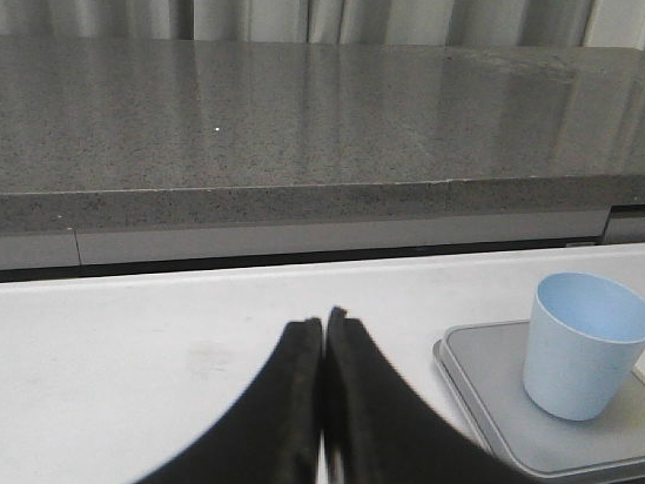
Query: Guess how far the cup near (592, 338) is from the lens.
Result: About 34.8cm
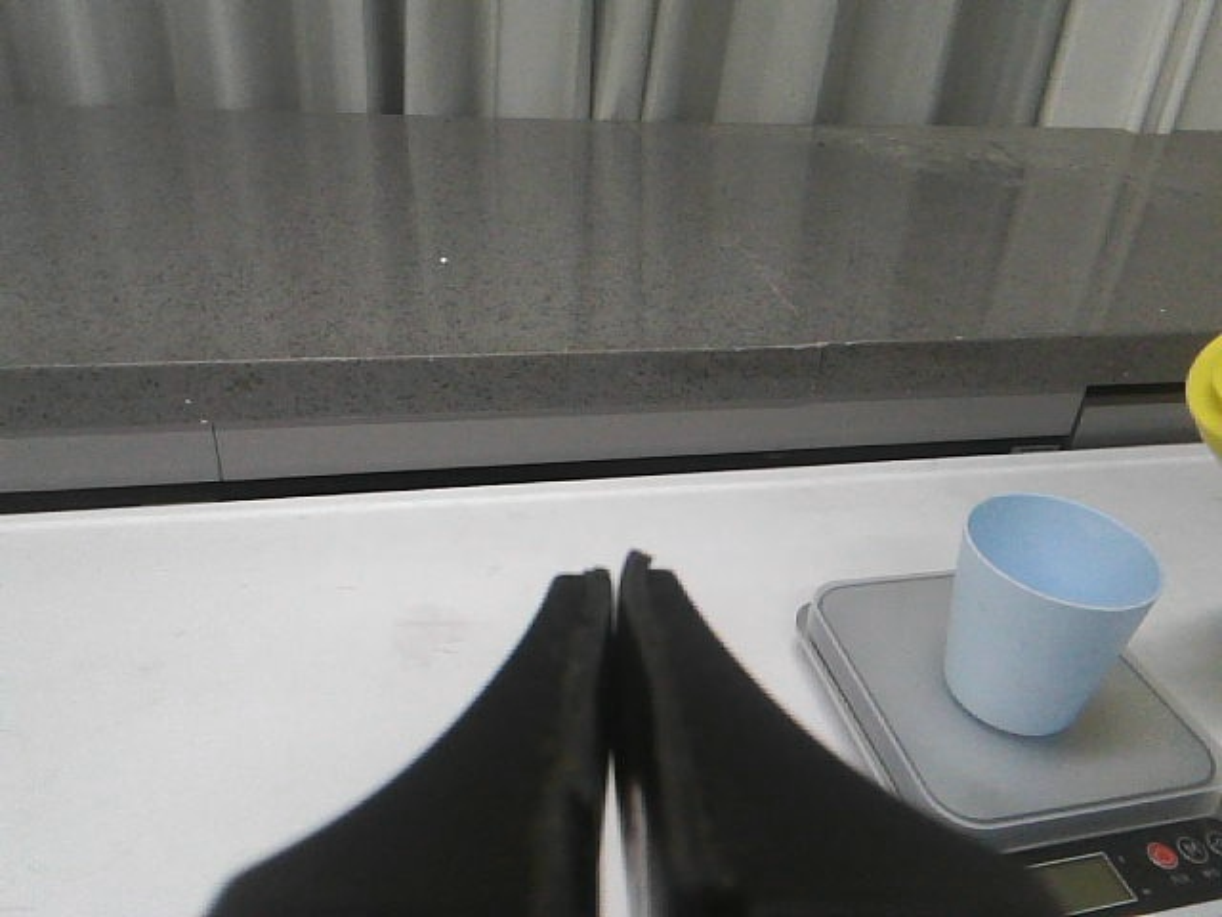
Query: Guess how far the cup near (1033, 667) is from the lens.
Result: About 37.1cm
